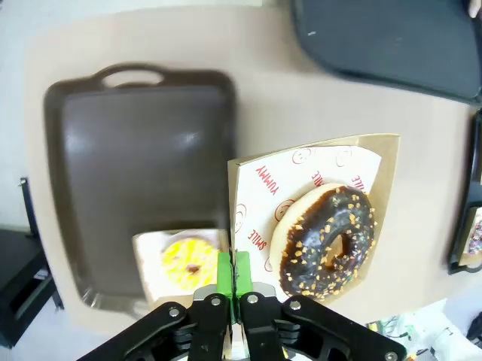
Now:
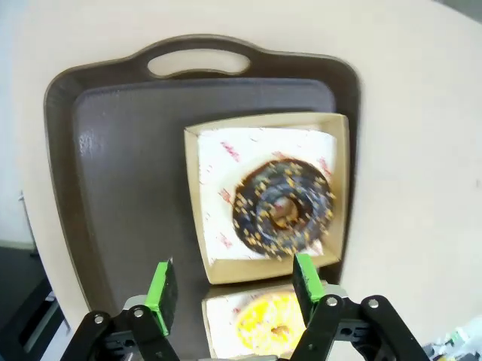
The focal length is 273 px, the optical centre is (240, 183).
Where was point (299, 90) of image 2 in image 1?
[198, 93]
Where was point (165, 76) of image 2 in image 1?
[113, 87]
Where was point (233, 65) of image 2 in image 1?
[154, 79]
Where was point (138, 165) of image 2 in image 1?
[98, 143]
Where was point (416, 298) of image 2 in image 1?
hidden
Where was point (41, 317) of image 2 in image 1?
[32, 292]
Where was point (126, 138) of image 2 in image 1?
[90, 126]
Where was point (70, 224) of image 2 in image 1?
[54, 182]
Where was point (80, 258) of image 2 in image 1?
[59, 206]
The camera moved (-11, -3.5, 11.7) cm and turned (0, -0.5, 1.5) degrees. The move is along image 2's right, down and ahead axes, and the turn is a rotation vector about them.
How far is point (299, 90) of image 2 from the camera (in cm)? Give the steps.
In image 1: (198, 93)
Lens distortion: too large to triangulate
Depth by eye ~ 23.3 cm
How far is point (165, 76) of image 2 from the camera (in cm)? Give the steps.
In image 1: (113, 87)
Lens distortion: too large to triangulate
Depth by eye ~ 22.0 cm
